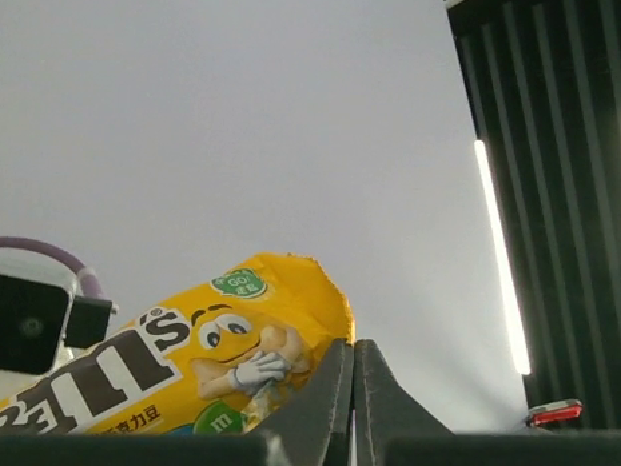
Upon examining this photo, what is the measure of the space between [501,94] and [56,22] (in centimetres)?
332.3

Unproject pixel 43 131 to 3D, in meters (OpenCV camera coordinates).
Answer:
(-0.327, -0.124, 0.747)

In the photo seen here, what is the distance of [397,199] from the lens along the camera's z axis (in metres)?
0.939

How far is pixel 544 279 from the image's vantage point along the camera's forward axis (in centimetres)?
374.7

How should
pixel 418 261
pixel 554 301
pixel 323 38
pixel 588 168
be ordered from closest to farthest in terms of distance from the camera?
pixel 323 38, pixel 418 261, pixel 588 168, pixel 554 301

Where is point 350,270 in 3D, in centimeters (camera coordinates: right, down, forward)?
(6.5, 6.0, 90.5)

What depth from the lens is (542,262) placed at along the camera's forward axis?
12.249 ft

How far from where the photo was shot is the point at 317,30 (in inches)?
34.92

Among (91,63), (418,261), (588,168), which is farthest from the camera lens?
(588,168)

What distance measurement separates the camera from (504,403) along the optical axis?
40.46 inches

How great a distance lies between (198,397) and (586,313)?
3.834 metres

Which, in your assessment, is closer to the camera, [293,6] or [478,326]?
[293,6]

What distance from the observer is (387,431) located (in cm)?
8.0

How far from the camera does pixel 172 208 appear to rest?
2.643 ft

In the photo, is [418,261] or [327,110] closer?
[327,110]

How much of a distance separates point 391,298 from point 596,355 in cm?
314.1

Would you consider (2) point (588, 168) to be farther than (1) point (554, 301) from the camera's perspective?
No

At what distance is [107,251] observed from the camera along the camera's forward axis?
2.536 feet

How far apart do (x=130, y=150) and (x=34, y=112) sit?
0.117 metres

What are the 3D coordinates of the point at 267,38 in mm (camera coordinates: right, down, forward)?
(-59, -281, 857)

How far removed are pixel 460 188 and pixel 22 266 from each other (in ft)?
2.745

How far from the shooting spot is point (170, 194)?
2.637ft

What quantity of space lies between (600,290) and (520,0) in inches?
72.46
